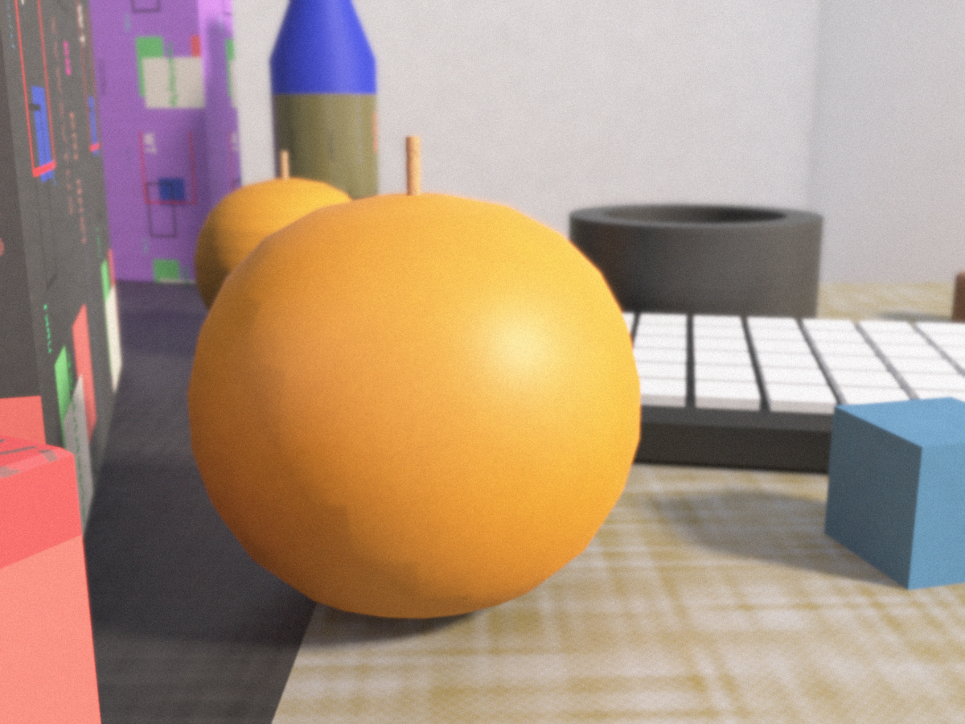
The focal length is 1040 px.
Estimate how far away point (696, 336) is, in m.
0.345
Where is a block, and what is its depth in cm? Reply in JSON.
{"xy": [901, 488], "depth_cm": 20.1}
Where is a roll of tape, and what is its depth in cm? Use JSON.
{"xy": [704, 258], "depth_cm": 38.7}
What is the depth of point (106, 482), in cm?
26.0
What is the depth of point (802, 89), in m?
3.732
